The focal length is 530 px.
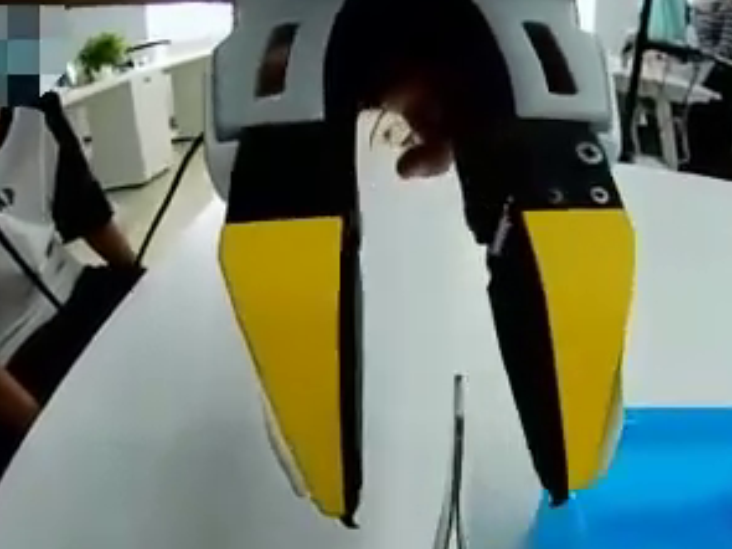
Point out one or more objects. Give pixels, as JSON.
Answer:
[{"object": "tweezers", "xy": [452, 517]}]

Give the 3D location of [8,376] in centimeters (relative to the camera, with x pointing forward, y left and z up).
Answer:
(60.5, 50.8, -10.8)

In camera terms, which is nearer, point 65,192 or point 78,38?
point 65,192

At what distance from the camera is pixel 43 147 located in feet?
2.407

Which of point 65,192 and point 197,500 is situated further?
point 65,192

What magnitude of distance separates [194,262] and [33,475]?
21.7 cm

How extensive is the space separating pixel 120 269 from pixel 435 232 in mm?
687

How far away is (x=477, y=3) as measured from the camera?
110mm

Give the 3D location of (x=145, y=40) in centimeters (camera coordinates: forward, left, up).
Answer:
(392.1, 192.3, 205.8)

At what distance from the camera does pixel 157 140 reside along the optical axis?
3243mm

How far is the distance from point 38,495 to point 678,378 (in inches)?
13.61

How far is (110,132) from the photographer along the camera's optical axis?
2.983 m

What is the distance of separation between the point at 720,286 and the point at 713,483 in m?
0.231

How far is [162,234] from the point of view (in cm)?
239.8

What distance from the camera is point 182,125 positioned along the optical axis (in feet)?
12.606

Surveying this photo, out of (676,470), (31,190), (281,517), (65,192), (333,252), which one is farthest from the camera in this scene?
(65,192)

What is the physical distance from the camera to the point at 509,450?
0.216 metres

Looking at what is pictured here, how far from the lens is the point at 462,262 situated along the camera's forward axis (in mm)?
375
